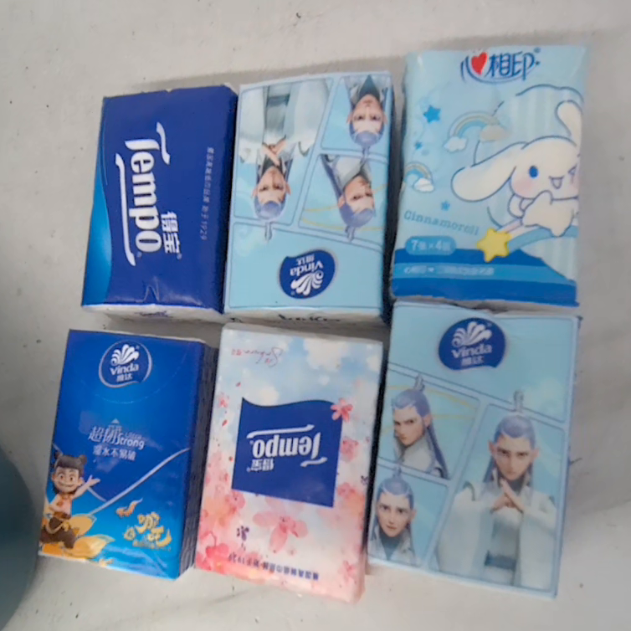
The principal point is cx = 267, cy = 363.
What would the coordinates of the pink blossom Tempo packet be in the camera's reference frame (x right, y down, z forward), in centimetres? (1.4, 0.7, 17.5)
